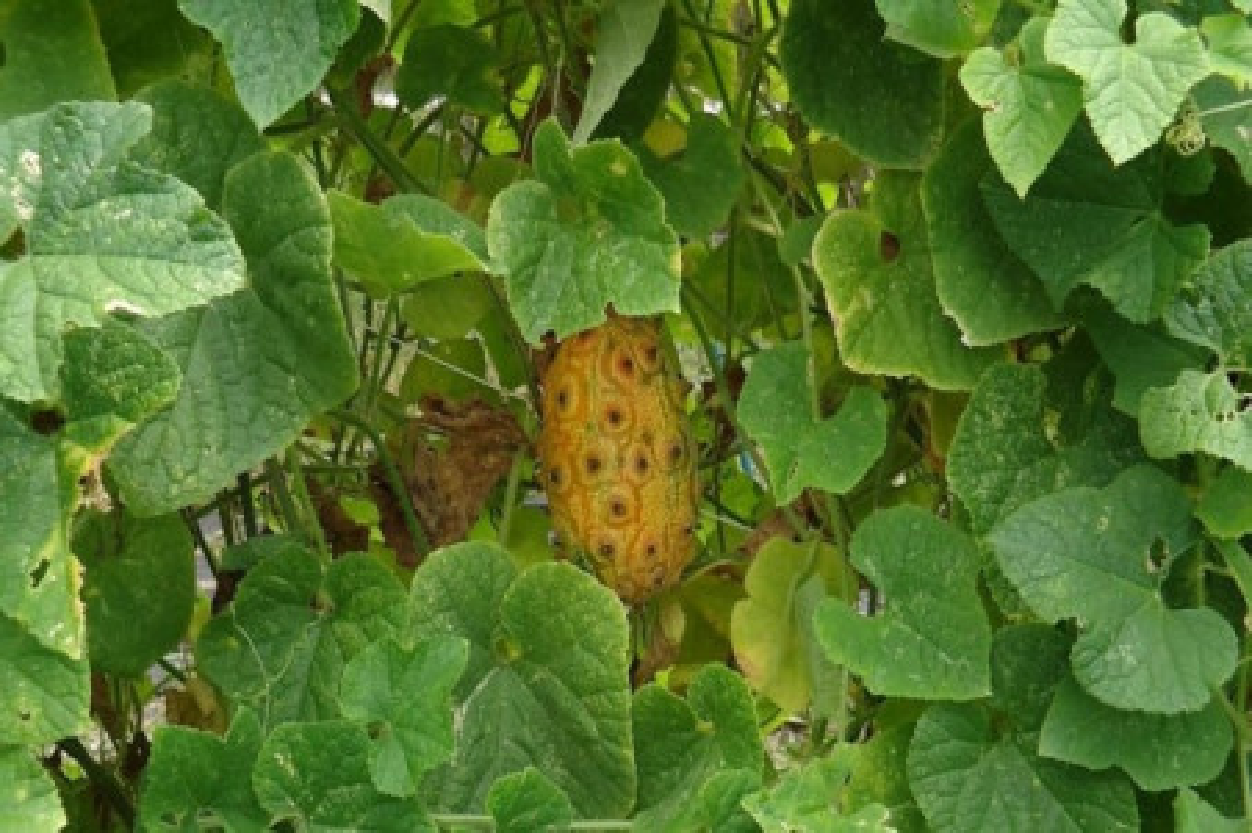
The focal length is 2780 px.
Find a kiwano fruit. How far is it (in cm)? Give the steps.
Position in the image: (619, 458)
Edge pixels: (605, 322), (638, 601)
Span in pixels = sqrt((638 - 605)^2 + (601 - 322)^2) = 281 px
Actual span ≈ 11.4 cm
Depth = focal length * actual span / span in pixels = 2780 * 11.4 / 281 = 112.8 cm
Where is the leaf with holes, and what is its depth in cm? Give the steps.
Position in the image: (583, 239)
Edge pixels: (552, 123), (602, 319)
Span in pixels = sqrt((602 - 552)^2 + (319 - 123)^2) = 202 px
Actual span ≈ 7.7 cm
Depth = focal length * actual span / span in pixels = 2780 * 7.7 / 202 = 106.0 cm
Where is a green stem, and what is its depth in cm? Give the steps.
Position in the image: (491, 823)
Edge pixels: (430, 817), (632, 826)
Span in pixels = sqrt((632 - 430)^2 + (826 - 817)^2) = 202 px
Actual span ≈ 7.5 cm
Depth = focal length * actual span / span in pixels = 2780 * 7.5 / 202 = 103.2 cm
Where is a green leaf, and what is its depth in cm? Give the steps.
Position in the image: (247, 350)
Edge pixels: (175, 507), (317, 186)
Span in pixels = sqrt((317 - 175)^2 + (507 - 186)^2) = 351 px
Actual span ≈ 12.8 cm
Depth = focal length * actual span / span in pixels = 2780 * 12.8 / 351 = 101.4 cm
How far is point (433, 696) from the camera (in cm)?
98.8
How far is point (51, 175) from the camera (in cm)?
91.7
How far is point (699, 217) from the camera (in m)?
1.160
